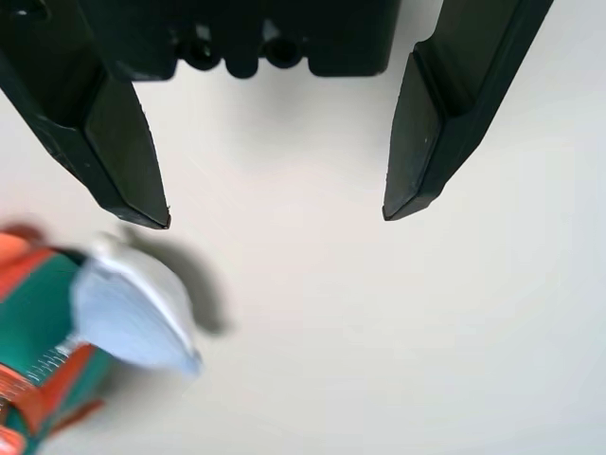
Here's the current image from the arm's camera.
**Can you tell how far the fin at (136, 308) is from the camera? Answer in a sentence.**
Judging by eye, the fin at (136, 308) is 24.7 centimetres from the camera.

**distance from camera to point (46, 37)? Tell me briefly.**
From the lens, point (46, 37) is about 7.2 centimetres away.

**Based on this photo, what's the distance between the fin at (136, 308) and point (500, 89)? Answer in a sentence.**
The distance from the fin at (136, 308) to point (500, 89) is 24.3 centimetres.

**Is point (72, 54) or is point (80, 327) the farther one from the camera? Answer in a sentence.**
Of the two, point (72, 54) and point (80, 327), the farther is point (80, 327).

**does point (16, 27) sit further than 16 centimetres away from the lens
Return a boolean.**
False

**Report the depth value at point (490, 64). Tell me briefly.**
In camera coordinates, point (490, 64) has a depth of 6.7 centimetres.

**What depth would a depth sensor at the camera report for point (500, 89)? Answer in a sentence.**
The distance from the camera to point (500, 89) comes out to 7.1 centimetres.

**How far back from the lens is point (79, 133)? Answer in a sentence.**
Relative to the camera, point (79, 133) sits at a depth of 7.7 centimetres.

